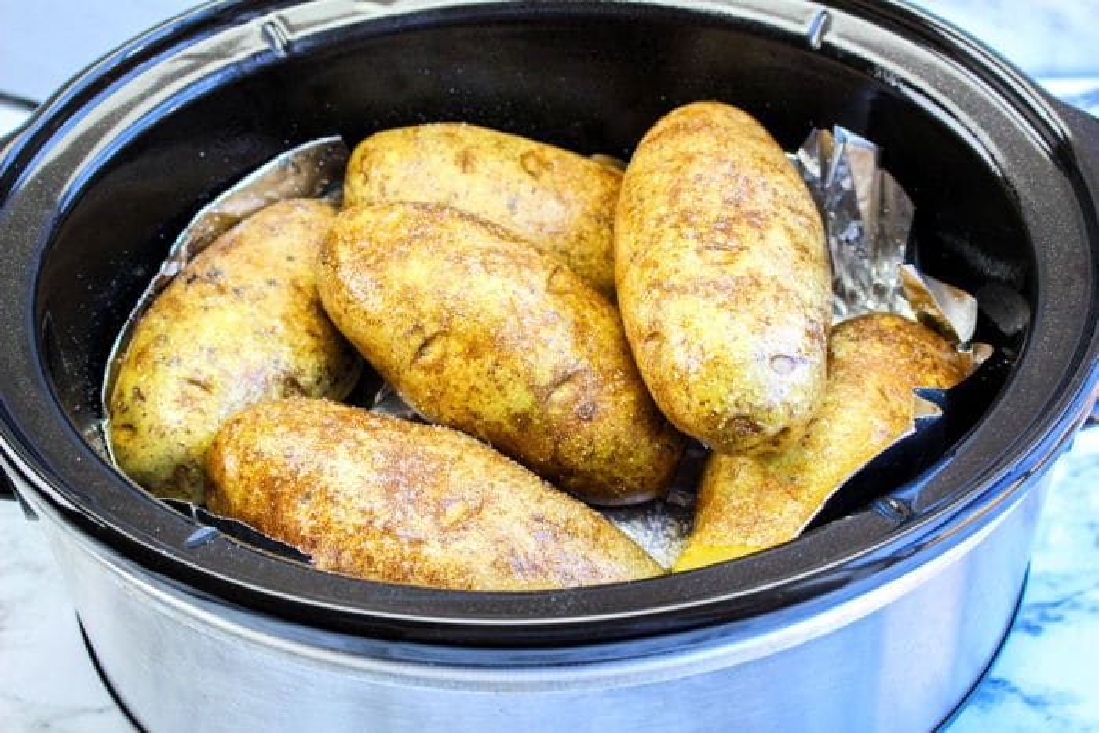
Does the aluminum foil at (851, 247) or the spot at (3, 288) sit farther from the camera? -> The aluminum foil at (851, 247)
Does the seasoned potato at (407, 503) or the spot at (230, 91) sit farther from the camera? -> The spot at (230, 91)
What depth does the camera see the spot at (376, 462) at? Report lengths in cm. -> About 52.7 cm
Where along the depth axis is the spot at (201, 543), counting from the camera? Report lengths in cm. -> About 46.7 cm
